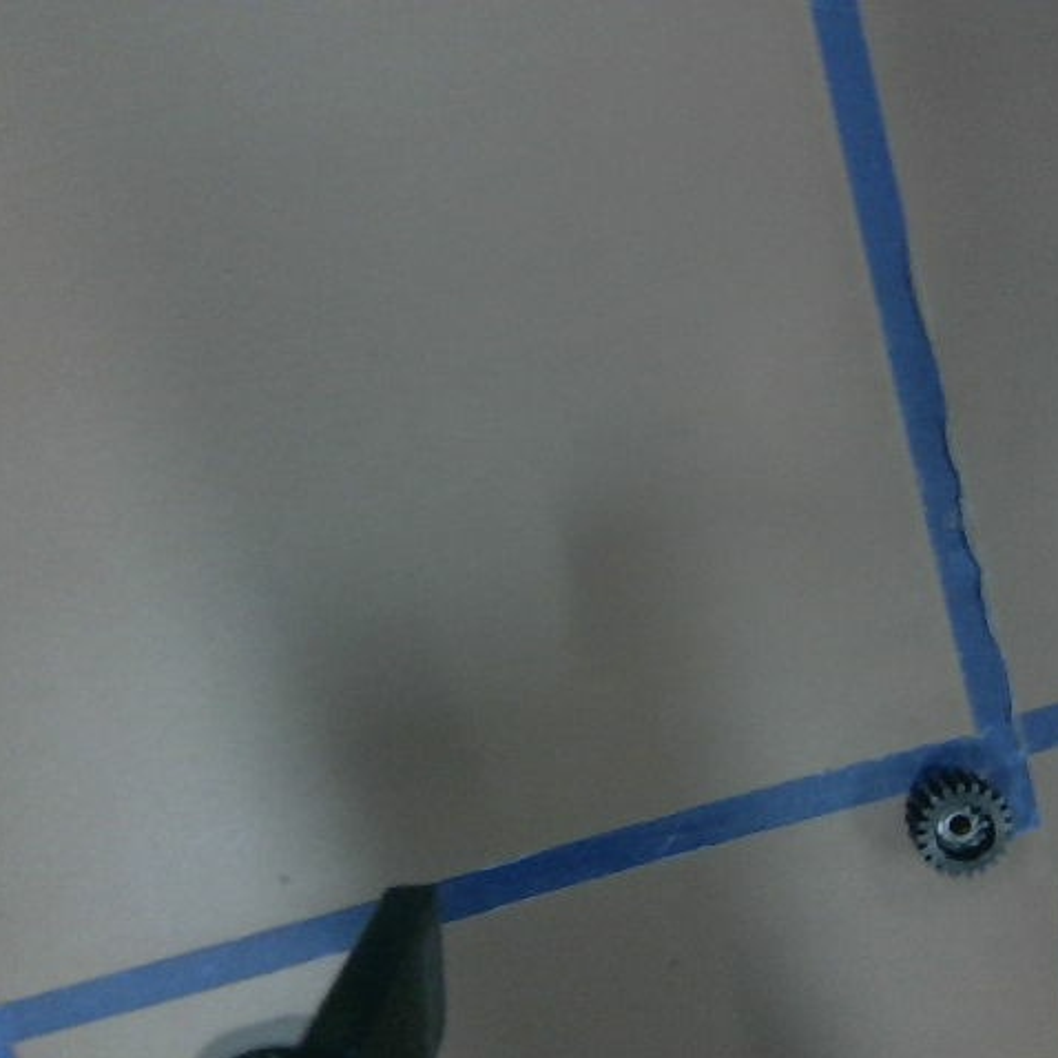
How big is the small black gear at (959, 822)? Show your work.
Physical size ≈ 2.3 cm
Opposite edges: (918, 781), (995, 858)
Size in pixels = sqrt((995 - 918)^2 + (858 - 781)^2) = 109 px
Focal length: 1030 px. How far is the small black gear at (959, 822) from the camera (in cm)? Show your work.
Distance = focal length * physical size / size in pixels = 1030 * 2.3 / 109 = 21.7 cm
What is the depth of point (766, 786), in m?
0.233
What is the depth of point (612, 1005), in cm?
23.9
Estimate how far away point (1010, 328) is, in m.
0.222
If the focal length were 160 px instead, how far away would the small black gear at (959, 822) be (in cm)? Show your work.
Distance = focal length * physical size / size in pixels = 160 * 2.3 / 109 = 3.4 cm
